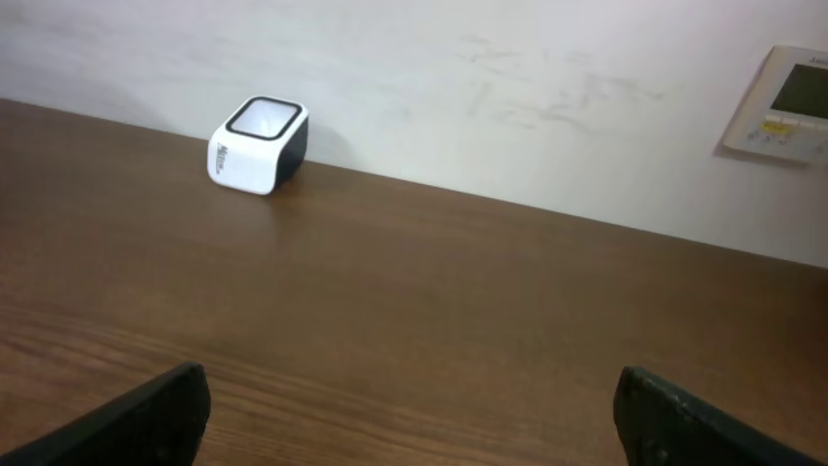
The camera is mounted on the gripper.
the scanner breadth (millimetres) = 113
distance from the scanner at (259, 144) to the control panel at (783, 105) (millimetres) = 622
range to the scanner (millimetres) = 497
